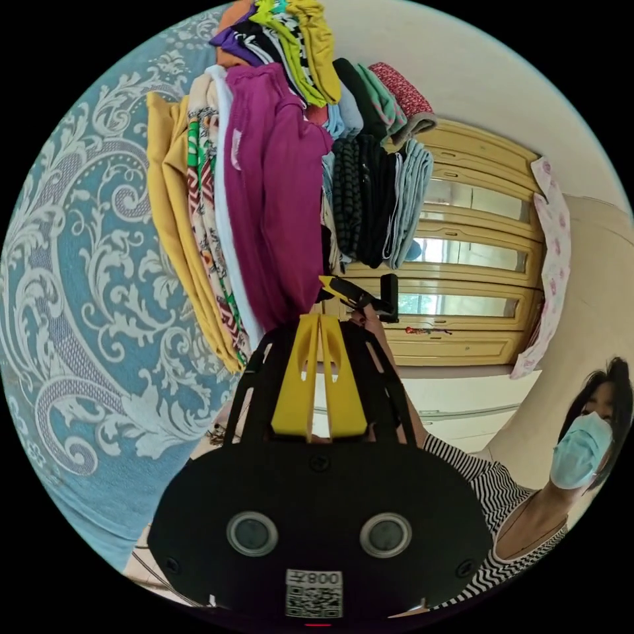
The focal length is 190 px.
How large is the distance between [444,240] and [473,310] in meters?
0.711

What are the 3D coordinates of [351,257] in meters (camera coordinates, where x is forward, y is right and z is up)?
(0.666, 0.125, 0.244)

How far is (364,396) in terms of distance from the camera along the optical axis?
0.237 feet

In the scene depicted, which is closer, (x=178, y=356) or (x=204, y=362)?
(x=178, y=356)

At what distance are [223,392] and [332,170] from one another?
0.771m

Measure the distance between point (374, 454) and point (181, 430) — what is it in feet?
0.776

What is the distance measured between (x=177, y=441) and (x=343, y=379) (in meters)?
0.229

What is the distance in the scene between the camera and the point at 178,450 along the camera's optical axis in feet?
0.506

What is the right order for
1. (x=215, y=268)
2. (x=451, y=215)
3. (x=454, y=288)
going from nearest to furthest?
(x=215, y=268), (x=451, y=215), (x=454, y=288)

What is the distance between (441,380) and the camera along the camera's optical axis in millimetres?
1596

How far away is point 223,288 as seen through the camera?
0.197 metres

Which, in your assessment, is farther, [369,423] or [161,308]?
[161,308]

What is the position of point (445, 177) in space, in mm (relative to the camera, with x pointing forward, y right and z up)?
(906, 925, 1055)

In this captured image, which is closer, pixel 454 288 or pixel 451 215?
pixel 451 215

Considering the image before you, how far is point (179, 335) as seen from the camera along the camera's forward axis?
0.181 m

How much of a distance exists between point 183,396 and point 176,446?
0.065 m

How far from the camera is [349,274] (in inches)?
58.83

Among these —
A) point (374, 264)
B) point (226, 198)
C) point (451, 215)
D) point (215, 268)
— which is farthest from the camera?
point (451, 215)

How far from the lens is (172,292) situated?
0.170 metres

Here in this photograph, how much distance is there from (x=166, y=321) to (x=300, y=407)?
0.623 feet

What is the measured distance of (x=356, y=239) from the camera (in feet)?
1.994

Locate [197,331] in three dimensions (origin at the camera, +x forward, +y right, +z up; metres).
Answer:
(0.208, -0.154, -0.012)

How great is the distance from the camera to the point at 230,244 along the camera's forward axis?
18.2 cm
